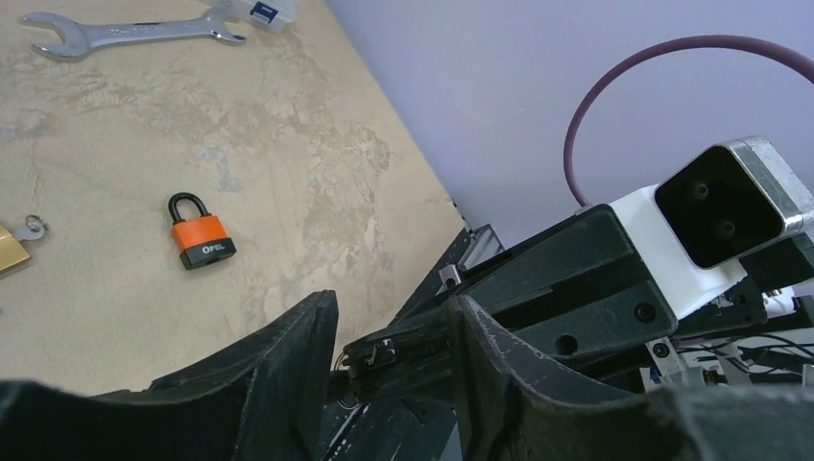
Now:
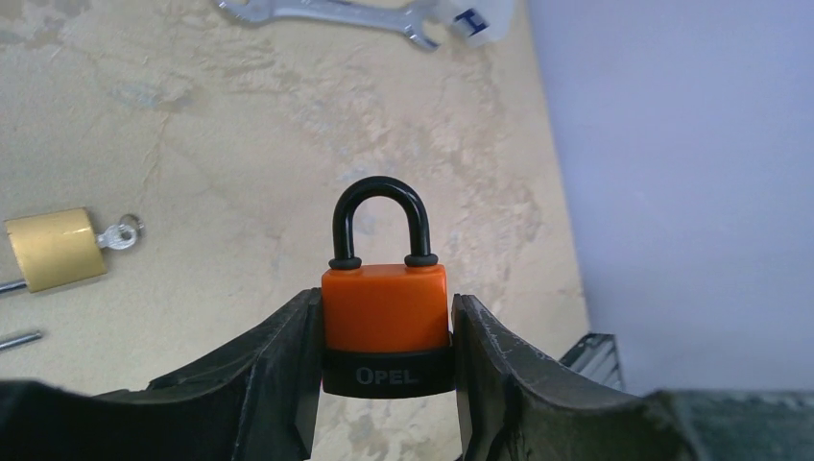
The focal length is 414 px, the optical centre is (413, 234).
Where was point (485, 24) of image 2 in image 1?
[275, 10]
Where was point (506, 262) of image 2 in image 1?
[369, 189]
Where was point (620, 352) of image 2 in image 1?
[498, 235]
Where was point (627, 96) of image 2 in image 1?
[419, 34]
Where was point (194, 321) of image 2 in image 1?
[116, 280]
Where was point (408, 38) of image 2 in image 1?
[217, 38]
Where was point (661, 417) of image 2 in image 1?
on the gripper
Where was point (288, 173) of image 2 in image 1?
[152, 161]
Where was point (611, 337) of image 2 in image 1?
[488, 226]
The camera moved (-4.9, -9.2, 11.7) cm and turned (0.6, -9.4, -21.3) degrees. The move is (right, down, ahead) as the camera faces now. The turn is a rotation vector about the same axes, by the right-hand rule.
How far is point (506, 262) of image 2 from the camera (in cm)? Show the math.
Same point in image 1: (369, 189)
Lens distortion: small
Corrected for the turn = (369, 189) rotated by (-0.6, 9.4, 21.3) degrees = (454, 193)
Shift in y = 193 − 262 = -69 px
Pixels from centre = 193 − 234 = -41 px
Depth = (focal length × move down − pixels from centre × move ahead) ÷ shift = (414 × (-9.2) − (-41) × 11.7) ÷ (-69) = (-3808.8 − (-479.7)) ÷ (-69) = -3329.1 ÷ (-69) = 48.2 cm
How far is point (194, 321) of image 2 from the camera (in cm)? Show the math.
Same point in image 1: (116, 280)
Lens distortion: small
Corrected for the turn = (116, 280) rotated by (-0.6, 9.4, 21.3) degrees = (210, 191)
Shift in y = 191 − 321 = -130 px
Pixels from centre = 191 − 234 = -43 px
Depth = (focal length × move down − pixels from centre × move ahead) ÷ shift = (414 × (-9.2) − (-43) × 11.7) ÷ (-130) = (-3808.8 − (-503.1)) ÷ (-130) = -3305.7 ÷ (-130) = 25.4 cm
